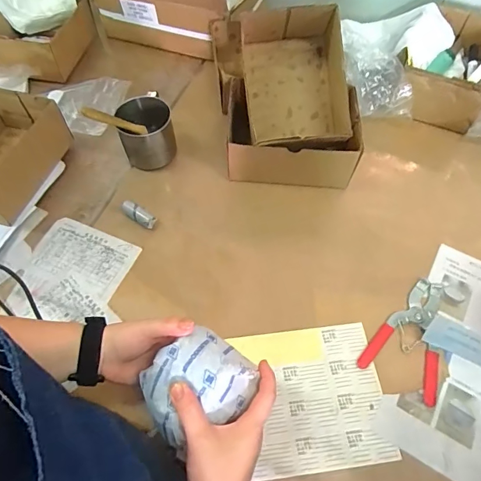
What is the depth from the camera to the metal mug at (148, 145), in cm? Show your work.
Edges: (139, 96), (153, 171)
Physical size across the view ≈ 12.8 cm
Size in the image = √((153 − 139)² + (171 − 96)²) = 76 px
Focal length ≈ 400 px
Depth = focal length × physical size / size in the image = 400 × 12.8 / 76 = 67.4 cm
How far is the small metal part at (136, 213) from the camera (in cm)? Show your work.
Edges: (122, 203), (154, 226)
Physical size across the view ≈ 6.2 cm
Size in the image = √((154 − 122)² + (226 − 203)²) = 39 px
Depth = focal length × physical size / size in the image = 400 × 6.2 / 39 = 63.6 cm
